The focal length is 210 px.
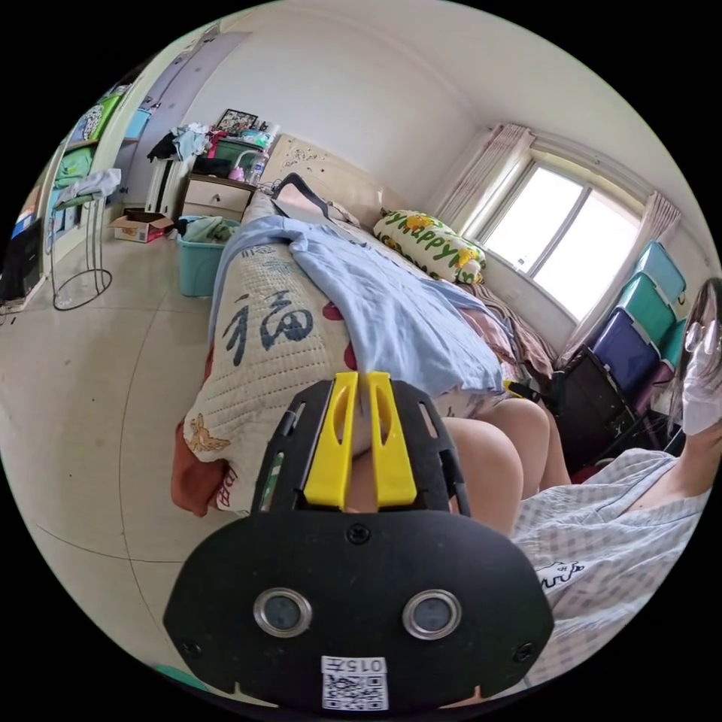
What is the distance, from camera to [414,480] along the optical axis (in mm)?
64

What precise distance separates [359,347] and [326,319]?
0.051 meters

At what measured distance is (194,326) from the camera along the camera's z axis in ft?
2.256

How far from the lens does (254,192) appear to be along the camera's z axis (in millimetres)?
1131

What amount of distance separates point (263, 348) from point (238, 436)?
90 mm

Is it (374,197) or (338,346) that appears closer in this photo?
(338,346)

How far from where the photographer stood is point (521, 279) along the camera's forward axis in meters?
1.524

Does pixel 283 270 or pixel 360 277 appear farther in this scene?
pixel 360 277

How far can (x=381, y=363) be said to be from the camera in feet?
0.657

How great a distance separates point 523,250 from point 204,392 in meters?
2.624

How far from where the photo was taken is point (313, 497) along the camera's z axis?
0.060 m

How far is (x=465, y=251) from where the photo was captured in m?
1.445

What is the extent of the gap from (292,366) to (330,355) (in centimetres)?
3.5

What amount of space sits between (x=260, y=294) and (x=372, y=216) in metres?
2.521

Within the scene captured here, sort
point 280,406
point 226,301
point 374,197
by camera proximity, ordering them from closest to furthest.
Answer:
point 280,406
point 226,301
point 374,197

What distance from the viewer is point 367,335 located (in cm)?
20.4

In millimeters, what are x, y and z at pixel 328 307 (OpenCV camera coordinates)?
(-39, -66, 225)

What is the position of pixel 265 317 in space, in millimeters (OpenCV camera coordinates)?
(-98, -51, 196)

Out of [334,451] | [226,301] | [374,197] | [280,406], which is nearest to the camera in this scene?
[334,451]

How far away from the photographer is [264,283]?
23.8 cm

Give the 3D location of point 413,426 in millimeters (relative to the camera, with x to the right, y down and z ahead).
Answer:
(21, 24, 85)

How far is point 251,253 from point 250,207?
0.726m
